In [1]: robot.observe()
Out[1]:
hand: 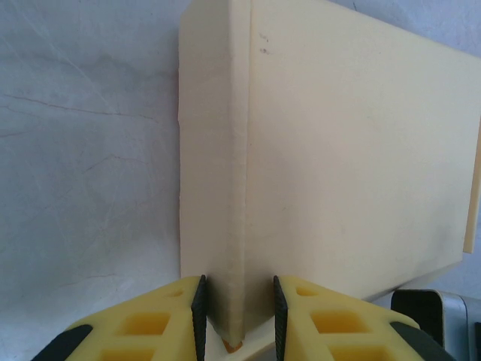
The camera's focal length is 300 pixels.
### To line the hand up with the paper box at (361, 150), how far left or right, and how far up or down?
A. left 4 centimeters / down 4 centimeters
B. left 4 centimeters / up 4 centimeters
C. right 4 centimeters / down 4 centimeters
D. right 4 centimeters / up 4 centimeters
D. right 4 centimeters / up 4 centimeters

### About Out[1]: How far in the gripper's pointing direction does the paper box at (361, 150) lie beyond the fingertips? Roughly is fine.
3 centimeters.

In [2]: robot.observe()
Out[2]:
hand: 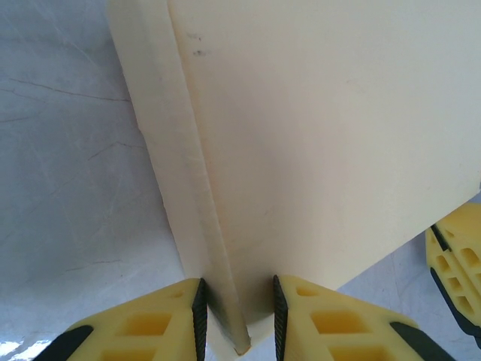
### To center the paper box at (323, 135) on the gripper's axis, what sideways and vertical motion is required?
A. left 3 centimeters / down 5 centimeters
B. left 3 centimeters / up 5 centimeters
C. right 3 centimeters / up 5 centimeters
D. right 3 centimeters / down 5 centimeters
C. right 3 centimeters / up 5 centimeters

